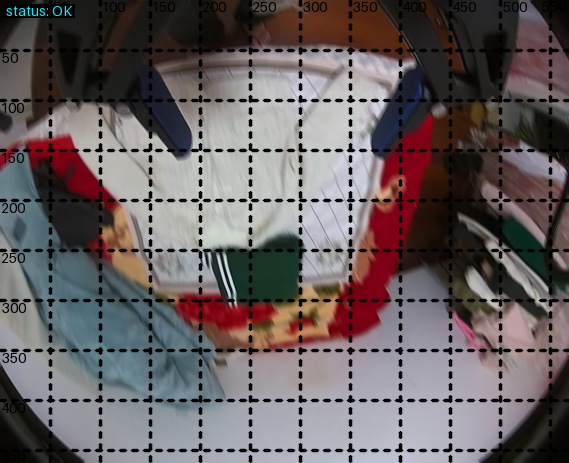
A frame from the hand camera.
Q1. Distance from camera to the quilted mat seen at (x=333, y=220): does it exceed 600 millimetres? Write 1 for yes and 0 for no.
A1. 1

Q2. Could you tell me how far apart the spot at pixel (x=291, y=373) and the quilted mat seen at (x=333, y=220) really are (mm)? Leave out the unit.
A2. 986

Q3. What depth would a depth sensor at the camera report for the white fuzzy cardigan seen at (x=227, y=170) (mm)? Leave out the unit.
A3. 581

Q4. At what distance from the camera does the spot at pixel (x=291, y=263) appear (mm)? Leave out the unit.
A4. 701

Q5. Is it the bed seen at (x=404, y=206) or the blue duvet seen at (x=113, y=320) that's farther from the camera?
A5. bed

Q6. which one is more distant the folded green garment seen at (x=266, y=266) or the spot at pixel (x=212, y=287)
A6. spot at pixel (x=212, y=287)

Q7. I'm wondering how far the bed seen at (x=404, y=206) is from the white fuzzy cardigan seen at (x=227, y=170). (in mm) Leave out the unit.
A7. 654

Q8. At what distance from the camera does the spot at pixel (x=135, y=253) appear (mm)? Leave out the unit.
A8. 669

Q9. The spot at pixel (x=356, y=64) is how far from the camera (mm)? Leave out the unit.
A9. 458

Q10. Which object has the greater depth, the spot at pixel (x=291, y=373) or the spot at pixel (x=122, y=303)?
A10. spot at pixel (x=291, y=373)

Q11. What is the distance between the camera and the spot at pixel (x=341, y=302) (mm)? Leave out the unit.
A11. 1024

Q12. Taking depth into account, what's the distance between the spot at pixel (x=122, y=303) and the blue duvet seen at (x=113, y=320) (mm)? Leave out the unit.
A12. 84

